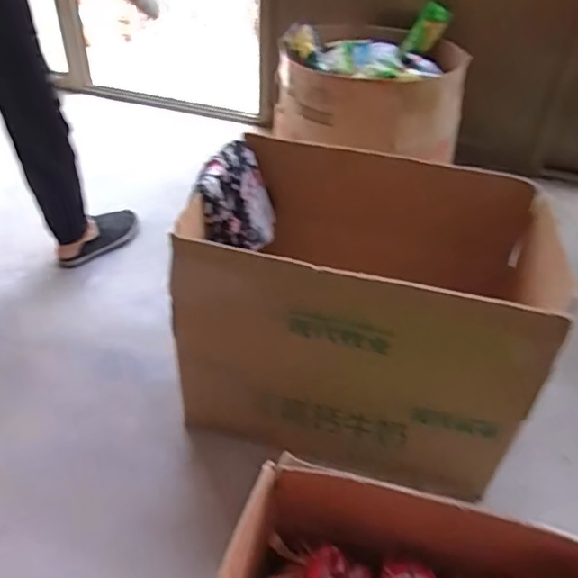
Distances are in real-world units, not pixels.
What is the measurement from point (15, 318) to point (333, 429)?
0.773 metres

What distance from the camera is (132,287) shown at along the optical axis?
4.208 ft

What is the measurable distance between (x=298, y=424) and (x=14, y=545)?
0.491 m

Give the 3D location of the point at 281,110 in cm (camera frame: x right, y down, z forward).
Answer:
(-2.1, -48.7, 146.3)

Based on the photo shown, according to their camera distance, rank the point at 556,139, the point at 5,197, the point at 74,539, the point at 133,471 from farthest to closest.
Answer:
the point at 556,139, the point at 5,197, the point at 133,471, the point at 74,539

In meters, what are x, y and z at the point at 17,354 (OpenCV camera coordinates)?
(-0.573, 0.138, 1.122)

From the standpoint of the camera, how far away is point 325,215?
104.2 centimetres

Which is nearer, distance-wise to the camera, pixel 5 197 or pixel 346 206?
pixel 346 206

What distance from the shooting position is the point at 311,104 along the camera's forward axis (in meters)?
1.356

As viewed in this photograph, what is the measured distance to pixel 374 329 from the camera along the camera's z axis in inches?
28.64

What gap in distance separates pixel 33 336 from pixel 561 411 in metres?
1.103

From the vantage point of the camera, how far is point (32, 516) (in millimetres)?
879

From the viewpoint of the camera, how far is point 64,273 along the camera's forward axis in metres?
1.304

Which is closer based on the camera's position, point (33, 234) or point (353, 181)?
point (353, 181)

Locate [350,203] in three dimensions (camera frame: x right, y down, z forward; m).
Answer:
(0.117, -0.163, 1.019)

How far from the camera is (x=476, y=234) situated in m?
1.014

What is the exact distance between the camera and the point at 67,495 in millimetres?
909

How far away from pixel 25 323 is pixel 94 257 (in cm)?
23.5

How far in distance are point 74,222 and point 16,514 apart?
2.403 ft

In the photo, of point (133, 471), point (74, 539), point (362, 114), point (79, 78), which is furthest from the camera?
point (79, 78)

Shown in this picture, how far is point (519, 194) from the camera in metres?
0.936

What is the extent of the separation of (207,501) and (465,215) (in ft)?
2.230

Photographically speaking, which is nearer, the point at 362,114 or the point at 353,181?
the point at 353,181
